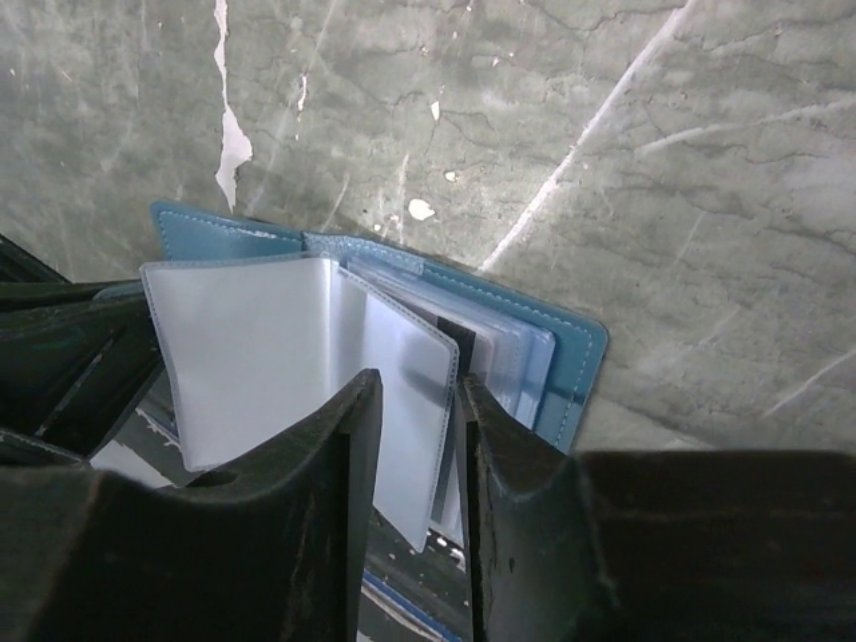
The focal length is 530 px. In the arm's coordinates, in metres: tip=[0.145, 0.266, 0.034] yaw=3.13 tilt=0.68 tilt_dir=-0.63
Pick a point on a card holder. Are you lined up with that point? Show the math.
Card holder: at (262, 337)
Where the gripper would land if lowered vertically: (434, 370)
Error right in the image ≈ -0.063 m
Error up in the image ≈ -0.005 m, ignoring height (the point only appears above the landing spot because of the viewpoint)
Image right, in the arm's axes = (cos(yaw), sin(yaw)) = (cos(3.13), sin(3.13)) = (-1.000, 0.012)
Image up, in the arm's axes = (-sin(yaw), cos(yaw)) = (-0.012, -1.000)
Move = error right × image right + error up × image up = -0.063 × (-1.000, 0.012) + (-0.005) × (-0.012, -1.000) = (0.063, 0.004) m
New position = tip + move = (0.145, 0.266) + (0.063, 0.004) = (0.208, 0.270) m
Length of the move = √(0.063² + 0.004²) = 0.063 m
Lined up (within 0.02 m)? 0.063 ≥ 0.02, so no
